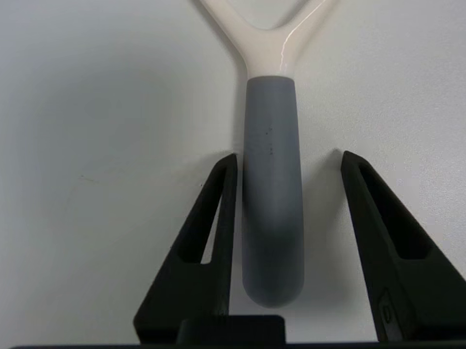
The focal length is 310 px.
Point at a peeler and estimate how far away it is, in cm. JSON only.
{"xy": [271, 184], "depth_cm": 11.9}
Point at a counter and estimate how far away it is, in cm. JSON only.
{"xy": [74, 145], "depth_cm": 13.3}
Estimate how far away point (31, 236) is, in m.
0.138
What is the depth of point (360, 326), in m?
0.133
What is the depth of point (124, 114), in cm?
13.1
